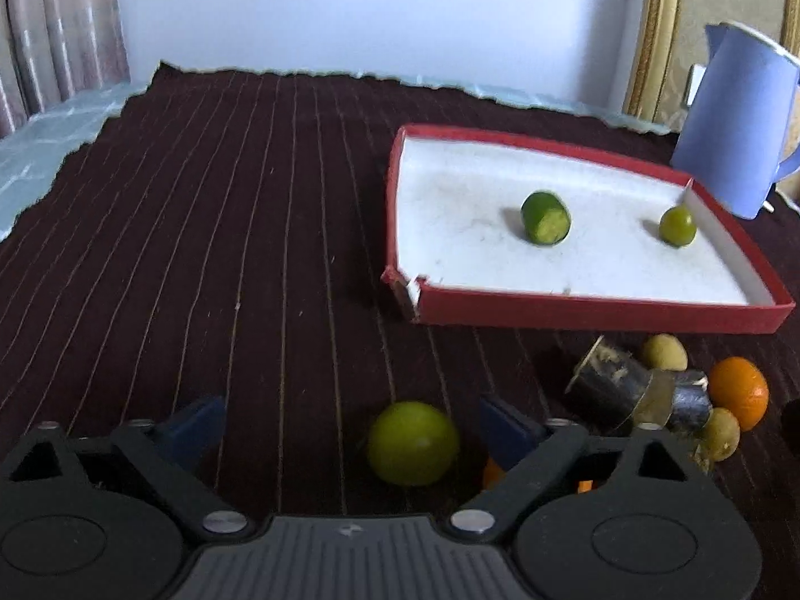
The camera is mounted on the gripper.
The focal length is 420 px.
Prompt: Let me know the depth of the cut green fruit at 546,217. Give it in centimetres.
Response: 25.9

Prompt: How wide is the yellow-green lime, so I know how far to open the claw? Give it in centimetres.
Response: 3.5

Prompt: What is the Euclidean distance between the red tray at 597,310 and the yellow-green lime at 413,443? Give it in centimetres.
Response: 12.9

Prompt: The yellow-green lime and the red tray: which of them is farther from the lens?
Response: red tray

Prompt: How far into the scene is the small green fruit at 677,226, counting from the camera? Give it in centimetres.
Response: 26.6

